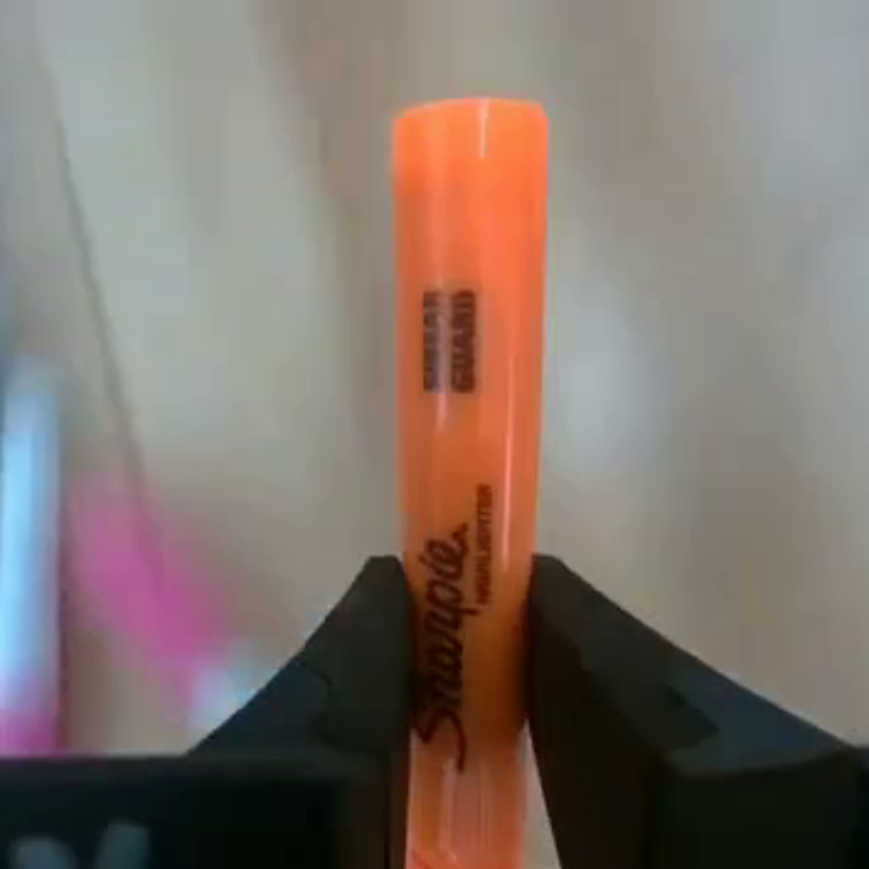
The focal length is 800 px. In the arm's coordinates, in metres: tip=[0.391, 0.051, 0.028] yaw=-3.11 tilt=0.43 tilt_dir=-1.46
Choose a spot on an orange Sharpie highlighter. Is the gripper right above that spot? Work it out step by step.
Orange Sharpie highlighter: at (464, 422)
Going straight down, the gripper lands at: (464, 583)
Offset right in the image ≈ -0.001 m
Offset up in the image ≈ 0.019 m
Image right, in the arm's axes = (cos(yaw), sin(yaw)) = (cos(-3.11), sin(-3.11)) = (-1.000, -0.032)
Image up, in the arm's axes = (-sin(yaw), cos(yaw)) = (0.032, -1.000)
Move = offset right × image right + offset up × image up = -0.001 × (-1.000, -0.032) + 0.019 × (0.032, -1.000) = (0.002, -0.019) m
Goal = tip + move = (0.391, 0.051) + (0.002, -0.019) = (0.393, 0.032) m
Length of the move = √(0.002² + (-0.019)²) = 0.019 m
Lined up (within 0.02 m)? 0.019 < 0.02, so yes
